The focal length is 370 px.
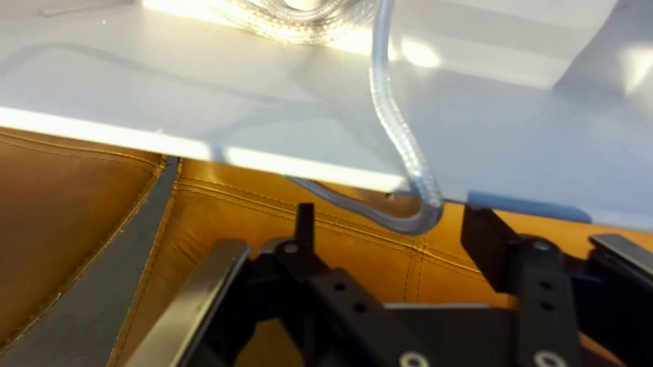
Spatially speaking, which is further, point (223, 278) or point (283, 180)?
point (283, 180)

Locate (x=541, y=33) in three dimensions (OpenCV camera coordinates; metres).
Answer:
(0.141, -0.098, 0.244)

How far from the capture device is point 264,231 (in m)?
0.28

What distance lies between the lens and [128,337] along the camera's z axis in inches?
8.56

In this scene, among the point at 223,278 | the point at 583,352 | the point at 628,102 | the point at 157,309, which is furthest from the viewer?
the point at 628,102

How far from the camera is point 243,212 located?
28.6 centimetres

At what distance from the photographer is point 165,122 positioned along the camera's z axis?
121mm

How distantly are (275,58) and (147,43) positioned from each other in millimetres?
62

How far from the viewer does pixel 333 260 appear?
28.9 cm

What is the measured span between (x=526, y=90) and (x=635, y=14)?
80mm

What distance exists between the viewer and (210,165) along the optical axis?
291 mm

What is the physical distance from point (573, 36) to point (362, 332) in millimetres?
262

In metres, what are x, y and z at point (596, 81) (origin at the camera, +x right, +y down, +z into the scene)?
(0.186, -0.071, 0.258)

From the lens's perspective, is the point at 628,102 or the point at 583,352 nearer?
the point at 583,352

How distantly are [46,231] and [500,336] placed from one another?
25.4 centimetres

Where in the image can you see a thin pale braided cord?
[395, 120]

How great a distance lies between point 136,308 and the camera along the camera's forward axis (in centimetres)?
23.1

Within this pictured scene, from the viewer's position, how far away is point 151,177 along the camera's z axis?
269 millimetres
